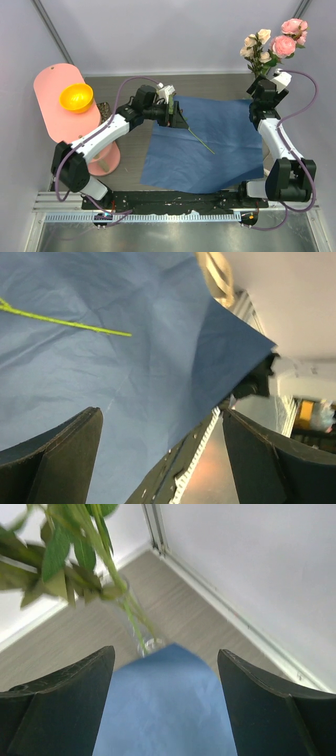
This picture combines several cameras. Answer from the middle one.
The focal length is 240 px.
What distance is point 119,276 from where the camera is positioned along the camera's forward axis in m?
0.383

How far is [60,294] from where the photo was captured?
31.6 cm

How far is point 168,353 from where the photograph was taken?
45.6cm

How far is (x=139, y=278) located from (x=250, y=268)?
0.375 m

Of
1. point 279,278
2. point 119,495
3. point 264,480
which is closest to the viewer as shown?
point 264,480

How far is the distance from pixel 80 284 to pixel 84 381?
5.35 inches

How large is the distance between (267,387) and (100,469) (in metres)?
0.314

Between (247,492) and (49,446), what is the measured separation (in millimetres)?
83

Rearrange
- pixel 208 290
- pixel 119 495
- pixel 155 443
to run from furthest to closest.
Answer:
pixel 208 290, pixel 155 443, pixel 119 495

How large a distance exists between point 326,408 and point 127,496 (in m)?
3.047

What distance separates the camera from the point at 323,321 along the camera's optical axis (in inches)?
26.25

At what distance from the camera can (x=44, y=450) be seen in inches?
3.13

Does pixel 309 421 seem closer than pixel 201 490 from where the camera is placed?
No

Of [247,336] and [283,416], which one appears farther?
[283,416]

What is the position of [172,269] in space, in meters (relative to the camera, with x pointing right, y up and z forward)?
(0.008, 0.205, 0.459)

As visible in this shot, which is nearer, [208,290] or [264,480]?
[264,480]

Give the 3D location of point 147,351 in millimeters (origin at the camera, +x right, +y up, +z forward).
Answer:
(-35, 46, 423)

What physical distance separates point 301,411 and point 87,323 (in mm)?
3192

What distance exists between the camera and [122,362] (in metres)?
0.386

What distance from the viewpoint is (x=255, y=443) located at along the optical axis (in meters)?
0.095

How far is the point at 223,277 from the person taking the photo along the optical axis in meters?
0.593

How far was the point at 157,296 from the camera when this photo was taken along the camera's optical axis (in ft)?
1.440

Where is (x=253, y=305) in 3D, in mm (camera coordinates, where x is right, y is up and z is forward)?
(256, 217, 723)
